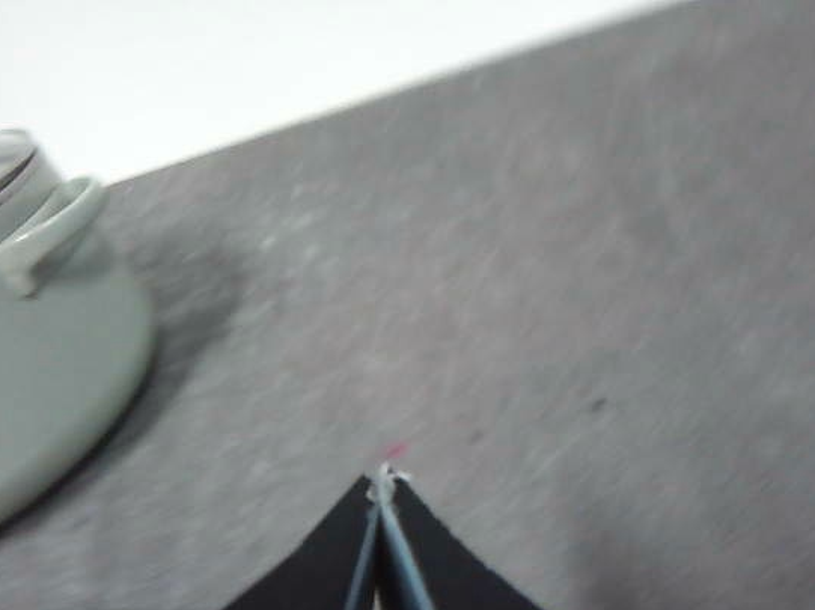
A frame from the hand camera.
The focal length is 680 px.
Q: side-to-side offset of the pot at 0,348 from fingertips
Round it.
A: Should be 17 cm to the left.
Q: Still short of the pot at 0,348 after the jaws advance 30 cm straight ahead?
A: no
